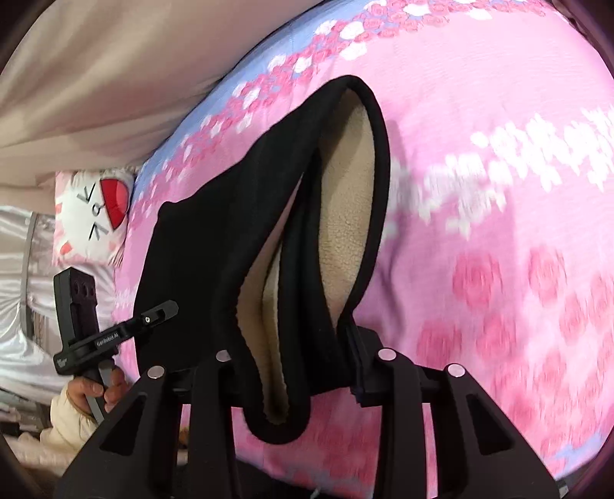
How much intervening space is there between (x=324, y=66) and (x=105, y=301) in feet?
3.509

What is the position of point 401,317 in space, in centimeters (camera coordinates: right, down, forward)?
(6.5, 4.1, 14.8)

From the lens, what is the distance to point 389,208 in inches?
6.51

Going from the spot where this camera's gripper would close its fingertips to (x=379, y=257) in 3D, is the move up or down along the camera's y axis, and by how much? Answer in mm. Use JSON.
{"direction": "up", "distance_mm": 36}

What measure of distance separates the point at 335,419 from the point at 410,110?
26.5 centimetres

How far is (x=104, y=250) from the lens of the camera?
2.006ft

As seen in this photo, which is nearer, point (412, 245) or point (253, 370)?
point (253, 370)

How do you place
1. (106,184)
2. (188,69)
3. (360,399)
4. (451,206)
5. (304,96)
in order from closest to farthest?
1. (360,399)
2. (451,206)
3. (304,96)
4. (188,69)
5. (106,184)

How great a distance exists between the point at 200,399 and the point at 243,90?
43.4 cm

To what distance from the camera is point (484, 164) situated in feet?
0.407

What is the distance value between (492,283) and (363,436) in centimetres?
14.6

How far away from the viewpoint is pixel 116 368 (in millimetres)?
200

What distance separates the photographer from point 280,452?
177mm

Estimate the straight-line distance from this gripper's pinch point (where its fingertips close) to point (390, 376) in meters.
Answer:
0.067

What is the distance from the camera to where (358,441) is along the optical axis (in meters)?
0.143

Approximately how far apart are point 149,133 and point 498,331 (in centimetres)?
73.5

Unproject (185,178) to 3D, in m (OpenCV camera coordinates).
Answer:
(-0.229, -0.149, 0.398)

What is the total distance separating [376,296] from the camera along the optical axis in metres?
0.162

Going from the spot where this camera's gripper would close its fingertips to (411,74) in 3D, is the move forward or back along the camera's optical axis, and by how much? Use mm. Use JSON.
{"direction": "forward", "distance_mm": 31}

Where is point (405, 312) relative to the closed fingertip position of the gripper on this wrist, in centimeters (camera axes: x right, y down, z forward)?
(6.7, 0.1, 1.8)

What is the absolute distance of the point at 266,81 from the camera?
29.3 cm

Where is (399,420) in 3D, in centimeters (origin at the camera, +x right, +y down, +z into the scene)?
(2.5, 4.3, 4.8)

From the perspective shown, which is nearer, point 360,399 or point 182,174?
point 360,399

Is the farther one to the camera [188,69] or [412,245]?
[188,69]

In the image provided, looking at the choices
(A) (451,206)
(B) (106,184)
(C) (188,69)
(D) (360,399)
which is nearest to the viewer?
(D) (360,399)

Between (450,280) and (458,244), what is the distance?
2.5 cm

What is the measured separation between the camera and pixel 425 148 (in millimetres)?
152
